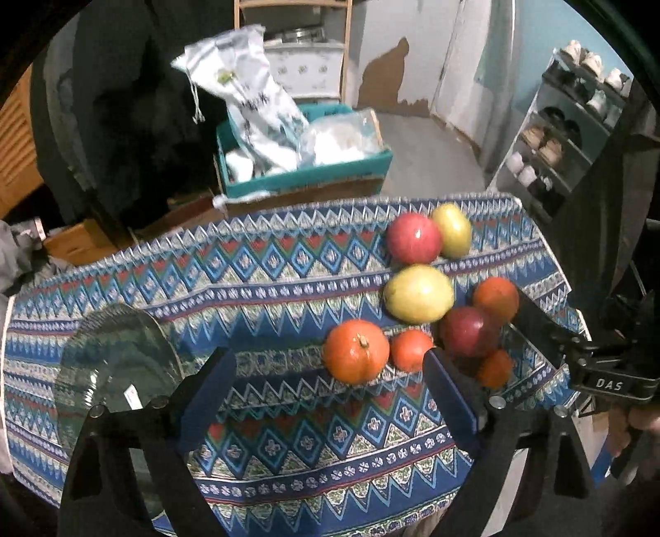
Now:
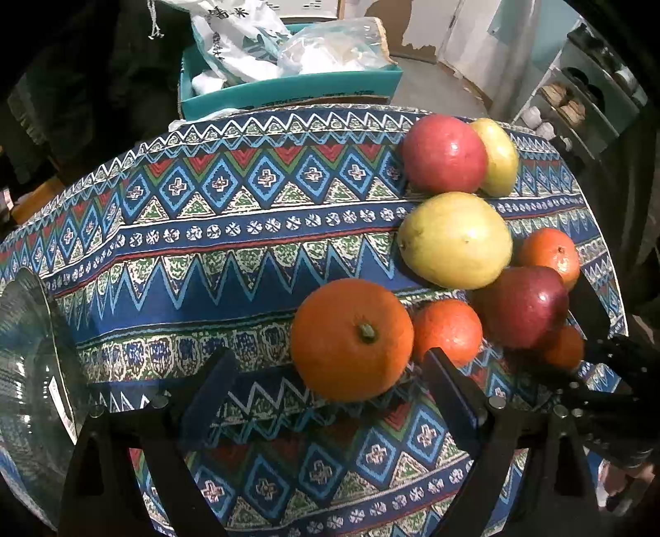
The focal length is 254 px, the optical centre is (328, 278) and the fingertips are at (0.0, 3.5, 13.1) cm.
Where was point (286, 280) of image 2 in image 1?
[318, 321]
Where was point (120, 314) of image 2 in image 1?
[215, 340]
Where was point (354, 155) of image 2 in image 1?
[356, 241]
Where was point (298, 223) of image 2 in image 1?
[323, 287]
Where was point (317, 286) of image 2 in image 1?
[335, 325]
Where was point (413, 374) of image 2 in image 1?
[395, 375]
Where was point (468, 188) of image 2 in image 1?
[427, 261]
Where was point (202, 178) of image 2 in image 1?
[261, 257]
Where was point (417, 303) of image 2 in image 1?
[396, 333]
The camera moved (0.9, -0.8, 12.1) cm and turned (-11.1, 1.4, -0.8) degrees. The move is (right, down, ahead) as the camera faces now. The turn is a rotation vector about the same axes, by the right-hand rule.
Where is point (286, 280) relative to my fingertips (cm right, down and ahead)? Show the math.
Same point in image 1: (318, 321)
Lens distortion: small
Without the rotation = (318, 321) rotated by (11.1, -1.4, 0.8) degrees = (312, 271)
Disparity in x = 312 - 286 = 26 px
Pixels from centre = 312 - 328 = -16 px
Depth = (focal length × move right - pixels from centre × move ahead) / disparity = (254 × 0.9 - (-16) × 12.1) / 26 = (228.6 - (-193.6)) / 26 = 422.2 / 26 = 16.2 cm
Right of the camera = (x - centre x) × depth / focal length = (286 - 328) × 16.2 / 254 = -2.7 cm
Down from the camera = (y - centre y) × depth / focal length = (280 - 278) × 16.2 / 254 = 0.1 cm
From the fingertips = (right, down, depth) - fingertips = (-2.7, 0.1, 16.2) - (0.0, 3.5, 13.1) = (-2.7, -3.4, 3.1) cm
Would the fingertips close on that exact spot? no
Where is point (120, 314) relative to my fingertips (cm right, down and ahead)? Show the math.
Same point in image 1: (215, 340)
Lens distortion: too large to triangulate
Depth ≈ 12.0 cm
Right of the camera ≈ -13.3 cm
Down from the camera ≈ 2.2 cm
From the fingertips = (right, down, depth) - fingertips = (-13.3, 2.2, 12.0) - (0.0, 3.5, 13.1) = (-13.3, -1.3, -1.1) cm
Would the fingertips close on that exact spot? no
